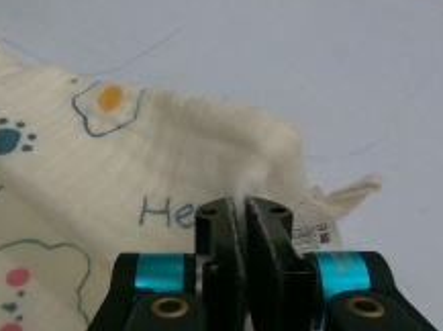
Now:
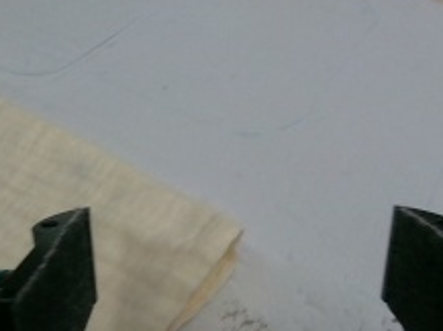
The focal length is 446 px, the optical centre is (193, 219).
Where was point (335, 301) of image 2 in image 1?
out of view
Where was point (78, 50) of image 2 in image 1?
[137, 50]
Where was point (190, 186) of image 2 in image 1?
hidden
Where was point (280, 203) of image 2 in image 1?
[351, 241]
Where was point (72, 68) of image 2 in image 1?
[130, 70]
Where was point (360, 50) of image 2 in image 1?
out of view
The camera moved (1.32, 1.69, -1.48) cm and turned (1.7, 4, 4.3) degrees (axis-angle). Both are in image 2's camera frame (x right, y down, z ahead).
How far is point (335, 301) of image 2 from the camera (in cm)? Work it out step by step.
Same point in image 1: out of view, so can't triangulate
Estimated depth ≈ 16.7 cm
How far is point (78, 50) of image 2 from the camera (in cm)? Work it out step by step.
Same point in image 1: (137, 50)
Lens distortion: small
Corrected for the turn = (137, 50) rotated by (-1.7, -4, -4.3) degrees = (94, 69)
Parallax in y = 69 − 50 = 19 px
Pixels from centre = 69 − 219 = -150 px
Depth = (focal length × move down − pixels from centre × move ahead) ÷ parallax = (446 × 1.69 − (-150) × (-1.48)) ÷ 19 = (753.74 − 222) ÷ 19 = 531.74 ÷ 19 = 28.0 cm
